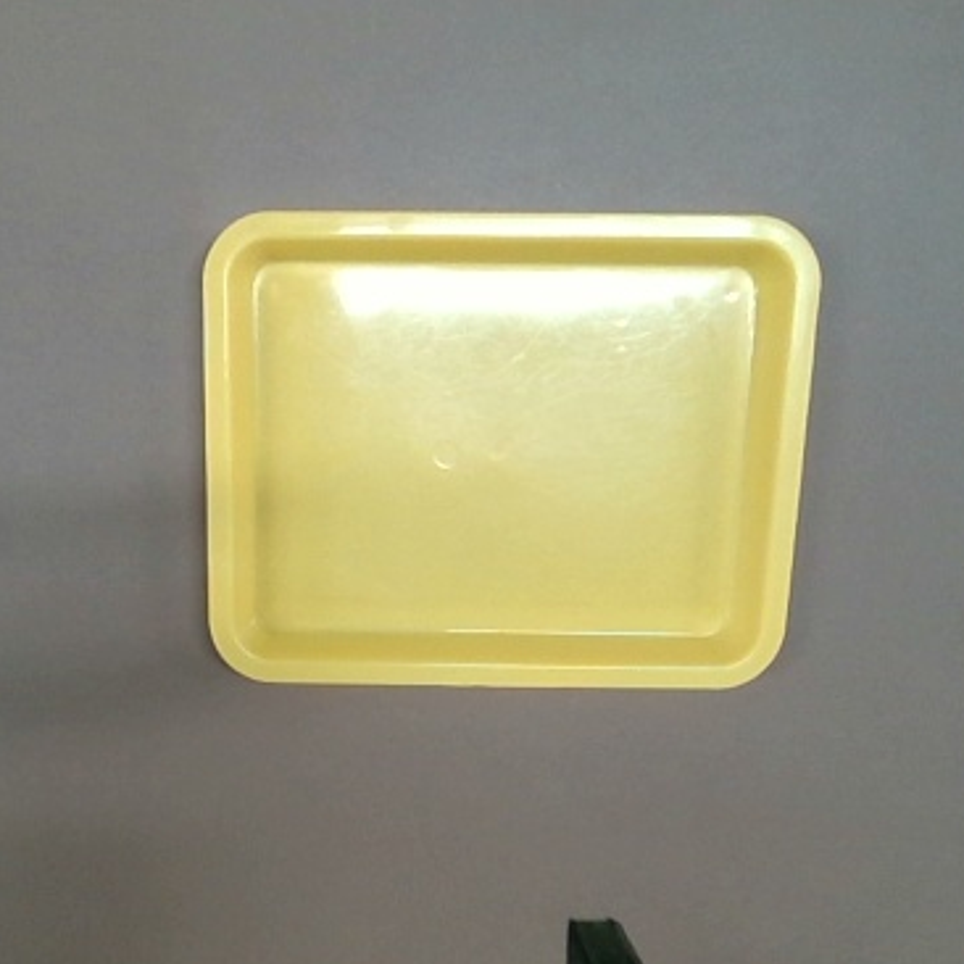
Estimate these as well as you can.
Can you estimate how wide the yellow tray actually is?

13.1 in

